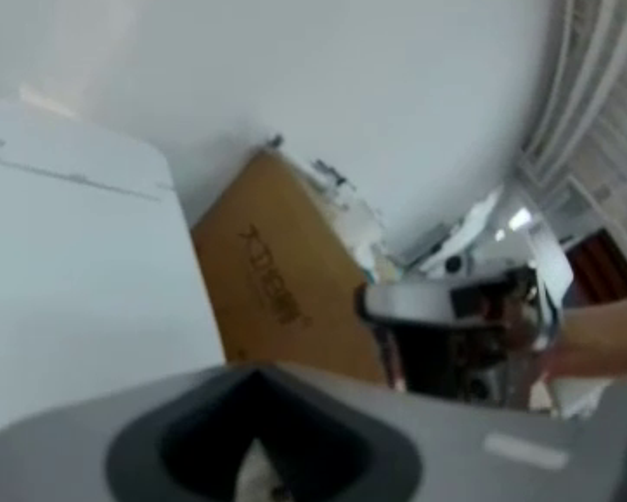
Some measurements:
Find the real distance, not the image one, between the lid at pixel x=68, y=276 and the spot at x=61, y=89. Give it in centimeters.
I get 49.6 centimeters.
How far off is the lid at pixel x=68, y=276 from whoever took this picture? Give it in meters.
0.235 meters or so.
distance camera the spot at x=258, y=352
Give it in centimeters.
75.3 centimeters.
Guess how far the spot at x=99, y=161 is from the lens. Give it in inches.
14.3 inches.
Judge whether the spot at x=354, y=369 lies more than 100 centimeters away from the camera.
No
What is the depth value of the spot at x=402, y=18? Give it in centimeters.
Maybe 70.0 centimeters.
